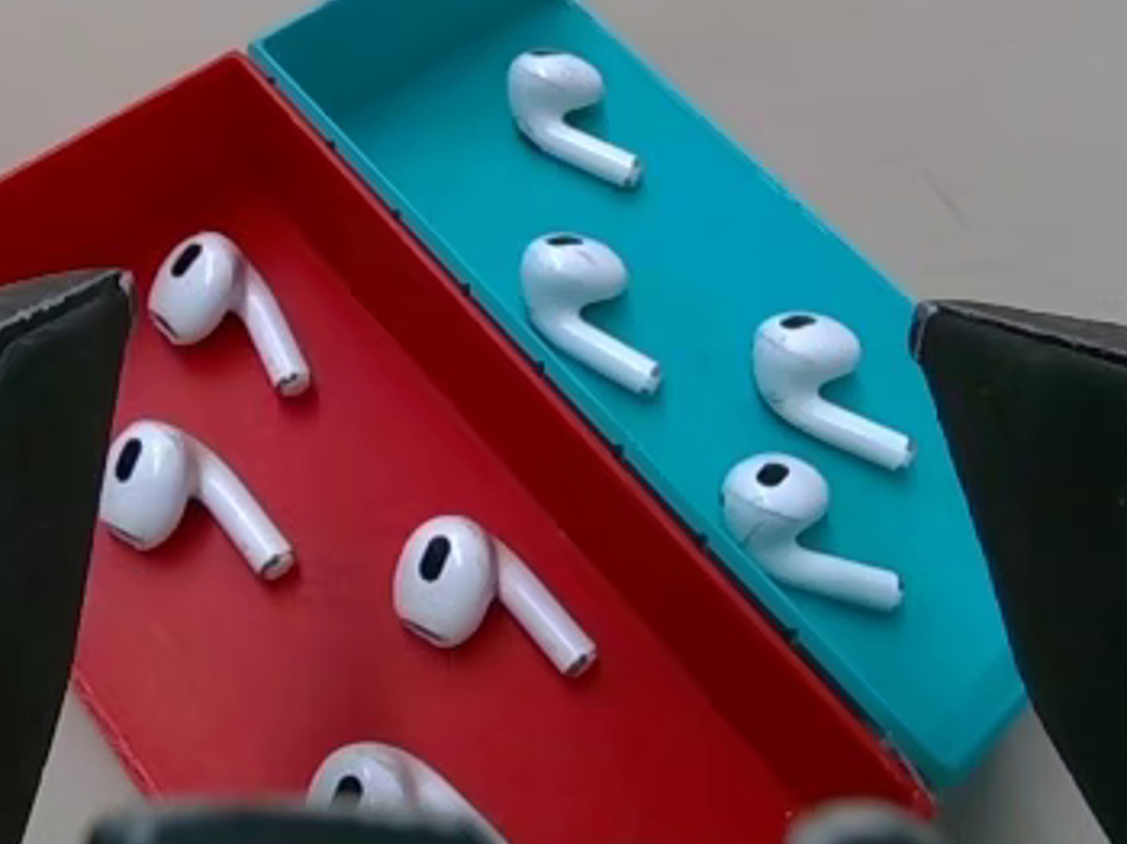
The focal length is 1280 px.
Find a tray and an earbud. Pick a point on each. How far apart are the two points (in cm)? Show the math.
Tray: pixel (220, 681), depth ≈ 18.2 cm
Earbud: pixel (207, 285), depth ≈ 20.4 cm
Difference across the image ≈ 5.6 cm
Depth difference = 20.4 − 18.2 = 2.2 cm
Straight-line distance = √(difference across the image² + depth difference²) = √(5.6² + 2.2²) = 6.0 cm
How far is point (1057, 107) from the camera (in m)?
0.248
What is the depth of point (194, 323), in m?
0.204
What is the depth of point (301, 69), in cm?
22.2
